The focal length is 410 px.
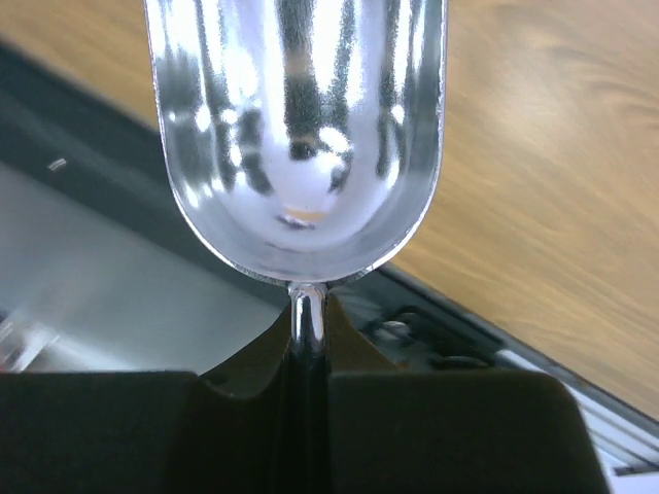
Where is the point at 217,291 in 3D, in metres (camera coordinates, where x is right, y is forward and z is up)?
(-0.123, 0.434, -0.046)

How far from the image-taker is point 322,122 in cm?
10.1

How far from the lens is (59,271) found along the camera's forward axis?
1.591ft

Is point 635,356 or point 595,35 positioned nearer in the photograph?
point 595,35

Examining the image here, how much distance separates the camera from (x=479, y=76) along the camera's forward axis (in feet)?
0.713

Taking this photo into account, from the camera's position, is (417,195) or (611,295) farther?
(611,295)

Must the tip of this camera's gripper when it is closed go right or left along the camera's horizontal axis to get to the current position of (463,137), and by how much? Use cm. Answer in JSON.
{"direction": "right", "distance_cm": 8.6}

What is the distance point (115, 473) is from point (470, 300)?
35.2 cm

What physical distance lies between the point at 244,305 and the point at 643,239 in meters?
0.357

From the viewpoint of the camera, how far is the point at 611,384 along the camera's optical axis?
1.299 ft

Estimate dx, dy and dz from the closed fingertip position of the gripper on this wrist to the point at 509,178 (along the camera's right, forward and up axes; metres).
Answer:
(0.119, 0.109, 0.065)

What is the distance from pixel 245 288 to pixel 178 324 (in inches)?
6.07

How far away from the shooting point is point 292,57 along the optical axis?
9.6 centimetres

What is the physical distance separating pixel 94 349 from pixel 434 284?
0.579 meters

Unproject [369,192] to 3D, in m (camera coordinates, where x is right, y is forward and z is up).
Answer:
(0.010, 0.107, 0.015)

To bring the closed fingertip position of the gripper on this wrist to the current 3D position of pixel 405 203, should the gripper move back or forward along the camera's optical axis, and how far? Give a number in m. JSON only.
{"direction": "back", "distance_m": 0.040}

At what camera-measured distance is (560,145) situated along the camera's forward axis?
23.4 centimetres

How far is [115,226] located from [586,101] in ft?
1.295

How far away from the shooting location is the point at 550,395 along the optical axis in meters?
0.034

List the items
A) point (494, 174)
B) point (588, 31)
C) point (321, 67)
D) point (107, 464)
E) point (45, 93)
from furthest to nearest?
point (45, 93)
point (494, 174)
point (588, 31)
point (321, 67)
point (107, 464)

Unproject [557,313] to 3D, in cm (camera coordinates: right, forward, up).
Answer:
(19.1, 34.0, -5.4)

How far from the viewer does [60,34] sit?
0.842 ft

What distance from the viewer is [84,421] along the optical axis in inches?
1.26

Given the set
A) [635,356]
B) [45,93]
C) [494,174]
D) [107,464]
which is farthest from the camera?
[635,356]

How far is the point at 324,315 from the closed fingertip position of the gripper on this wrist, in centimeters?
3.2

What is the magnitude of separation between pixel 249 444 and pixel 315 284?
0.054m
